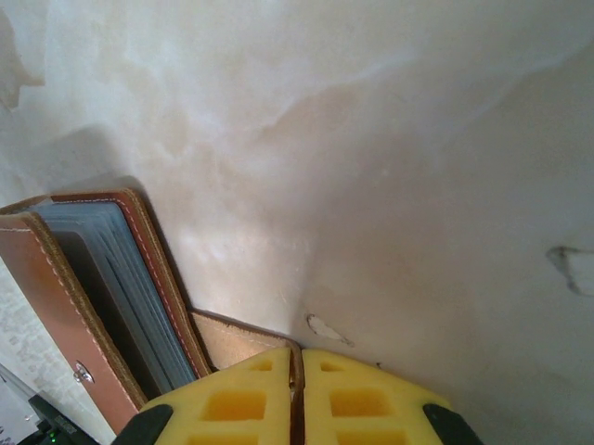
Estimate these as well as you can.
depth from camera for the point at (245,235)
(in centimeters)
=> Depth: 8.4 cm.
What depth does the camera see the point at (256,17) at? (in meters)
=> The point at (256,17) sits about 0.058 m away.
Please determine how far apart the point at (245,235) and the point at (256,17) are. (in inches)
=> Estimated: 1.7 in.
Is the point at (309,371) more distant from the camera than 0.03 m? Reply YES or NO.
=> YES
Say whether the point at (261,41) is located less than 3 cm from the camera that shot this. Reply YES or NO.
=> NO
